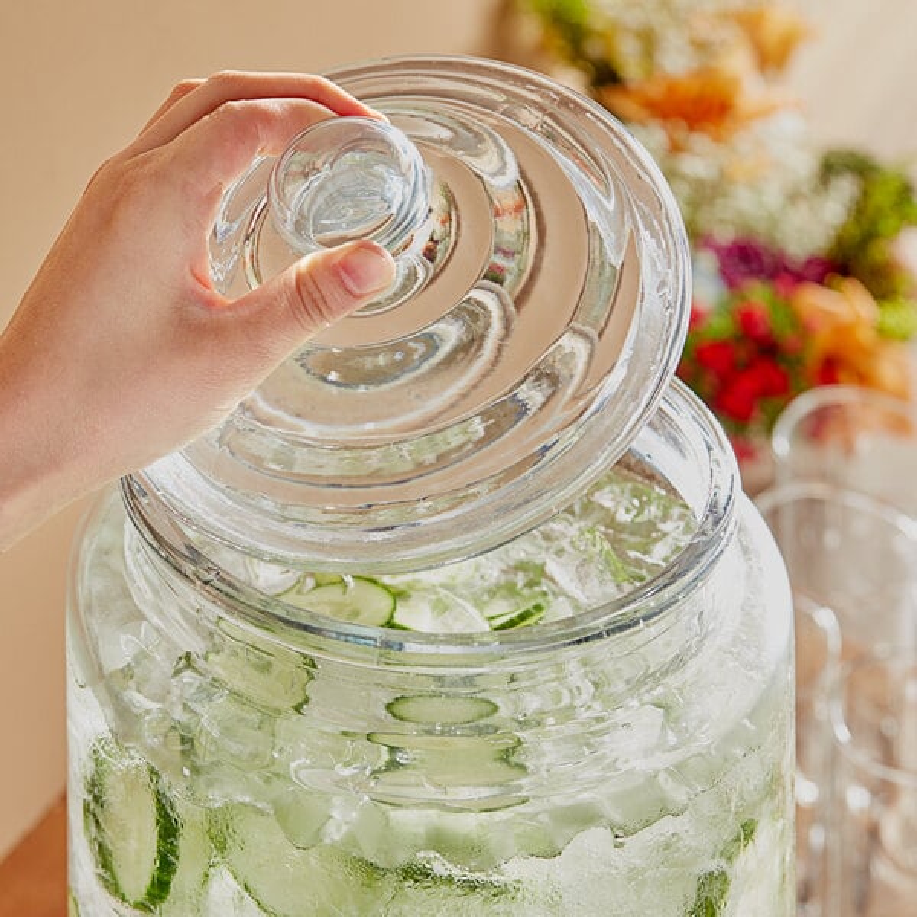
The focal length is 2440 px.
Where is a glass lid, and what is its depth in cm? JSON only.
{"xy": [451, 332], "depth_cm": 70.0}
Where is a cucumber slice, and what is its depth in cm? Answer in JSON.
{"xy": [130, 826], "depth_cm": 72.4}
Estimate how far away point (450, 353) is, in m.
0.70
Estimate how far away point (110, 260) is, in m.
0.64
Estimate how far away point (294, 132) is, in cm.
67.3
